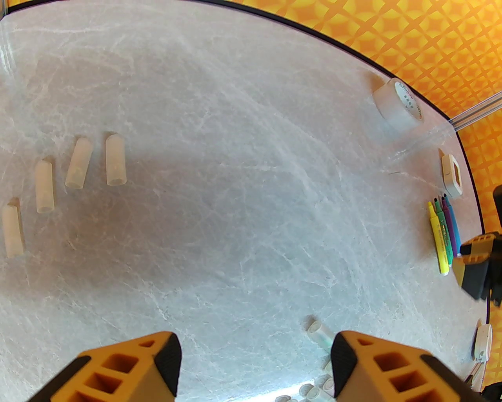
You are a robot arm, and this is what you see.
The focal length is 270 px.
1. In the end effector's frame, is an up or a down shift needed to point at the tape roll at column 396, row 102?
For pointing at the tape roll at column 396, row 102, the required vertical shift in the gripper frame is up.
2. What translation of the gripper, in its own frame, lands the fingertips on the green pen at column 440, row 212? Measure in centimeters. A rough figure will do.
In the end effector's frame, the offset from the fingertips to the green pen at column 440, row 212 is 33 centimeters right, 8 centimeters down and 24 centimeters forward.
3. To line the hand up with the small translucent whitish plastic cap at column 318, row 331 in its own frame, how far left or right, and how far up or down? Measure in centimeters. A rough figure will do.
The gripper should go 7 centimeters right and 11 centimeters down.
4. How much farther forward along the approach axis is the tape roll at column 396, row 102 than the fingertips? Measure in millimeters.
That'd be 295 millimeters.
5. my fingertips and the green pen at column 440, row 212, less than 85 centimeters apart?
yes
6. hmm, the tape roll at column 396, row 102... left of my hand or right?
Right for the tape roll at column 396, row 102.
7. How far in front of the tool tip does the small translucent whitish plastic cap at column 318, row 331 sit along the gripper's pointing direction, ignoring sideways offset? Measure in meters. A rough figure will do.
0.08 meters.
